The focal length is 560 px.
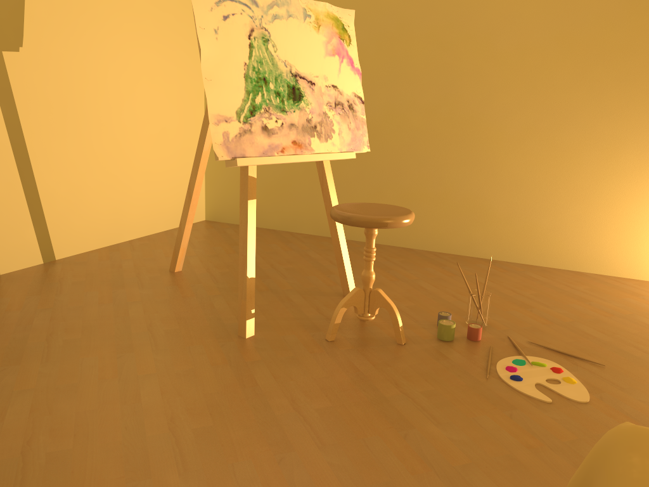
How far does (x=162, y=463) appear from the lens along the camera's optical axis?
1.51 metres

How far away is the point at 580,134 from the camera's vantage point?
3.45 metres

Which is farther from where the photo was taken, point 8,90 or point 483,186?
point 483,186

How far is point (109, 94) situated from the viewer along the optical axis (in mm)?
3570

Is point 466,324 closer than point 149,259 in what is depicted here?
Yes

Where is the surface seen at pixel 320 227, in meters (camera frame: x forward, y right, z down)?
(4.29, -0.03, -0.12)

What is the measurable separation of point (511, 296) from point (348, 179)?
61.3 inches

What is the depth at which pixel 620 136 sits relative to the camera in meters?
3.37

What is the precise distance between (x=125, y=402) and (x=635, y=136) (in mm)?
3136

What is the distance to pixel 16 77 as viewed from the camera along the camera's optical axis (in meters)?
2.97

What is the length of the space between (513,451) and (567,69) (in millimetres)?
2601

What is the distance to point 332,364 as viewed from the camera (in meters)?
2.14

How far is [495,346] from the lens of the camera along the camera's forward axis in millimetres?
2372

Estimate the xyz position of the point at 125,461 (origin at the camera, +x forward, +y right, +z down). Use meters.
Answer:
(1.51, -0.53, 0.59)

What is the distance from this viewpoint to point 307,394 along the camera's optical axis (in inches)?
75.0

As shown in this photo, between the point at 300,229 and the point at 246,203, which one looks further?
the point at 300,229

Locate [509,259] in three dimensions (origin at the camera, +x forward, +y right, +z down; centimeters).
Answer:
(377, 124, 11)

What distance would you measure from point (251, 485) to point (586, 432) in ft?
3.44

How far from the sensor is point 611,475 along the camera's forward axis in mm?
891

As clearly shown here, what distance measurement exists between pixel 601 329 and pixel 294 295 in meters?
1.48

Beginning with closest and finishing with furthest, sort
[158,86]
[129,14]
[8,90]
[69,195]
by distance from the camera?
[8,90], [69,195], [129,14], [158,86]

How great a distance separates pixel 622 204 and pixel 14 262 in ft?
11.7

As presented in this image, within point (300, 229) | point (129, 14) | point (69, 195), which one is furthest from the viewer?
point (300, 229)
